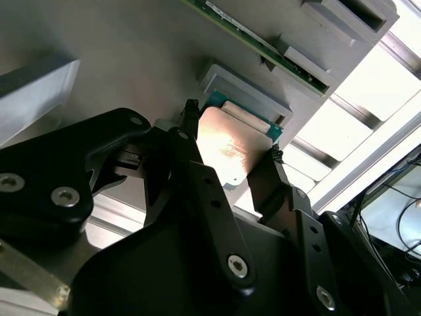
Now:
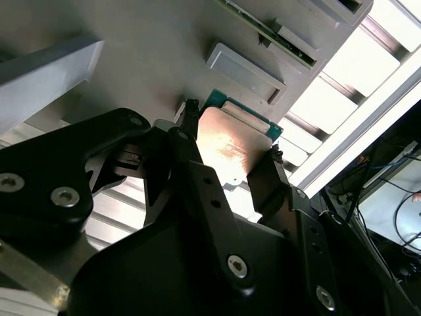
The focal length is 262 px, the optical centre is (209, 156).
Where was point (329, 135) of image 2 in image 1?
[339, 162]
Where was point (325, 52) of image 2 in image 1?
[337, 74]
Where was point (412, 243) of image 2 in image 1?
[415, 249]
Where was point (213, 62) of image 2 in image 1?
[207, 85]
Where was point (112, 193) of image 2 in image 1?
[98, 222]
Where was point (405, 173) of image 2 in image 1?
[409, 179]
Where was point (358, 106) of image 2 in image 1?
[372, 131]
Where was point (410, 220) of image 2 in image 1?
[413, 226]
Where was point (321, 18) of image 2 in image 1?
[335, 34]
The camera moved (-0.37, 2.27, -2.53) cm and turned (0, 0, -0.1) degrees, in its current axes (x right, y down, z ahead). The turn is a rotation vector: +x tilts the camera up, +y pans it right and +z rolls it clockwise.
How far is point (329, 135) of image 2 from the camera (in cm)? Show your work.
Same point in image 1: (339, 162)
Lens distortion: small
Without the rotation = (339, 162) rotated by (0, 0, 0.1) degrees = (339, 162)
Disparity in y = 162 − 135 = 27 px
Pixels from centre = 162 − 156 = 6 px
Depth = (focal length × move down − pixels from centre × move ahead) ÷ disparity = (262 × 2.27 − 6 × (-2.53)) ÷ 27 = (594.74 − (-15.18)) ÷ 27 = 609.92 ÷ 27 = 22.6 cm
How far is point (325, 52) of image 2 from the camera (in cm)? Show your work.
Same point in image 1: (337, 74)
Lens distortion: small
Without the rotation = (337, 74) rotated by (0, 0, 0.1) degrees = (337, 74)
Disparity in y = 74 − 52 = 22 px
Pixels from centre = 74 − 156 = -82 px
Depth = (focal length × move down − pixels from centre × move ahead) ÷ disparity = (262 × 2.27 − (-82) × (-2.53)) ÷ 22 = (594.74 − 207.46) ÷ 22 = 387.28 ÷ 22 = 17.6 cm
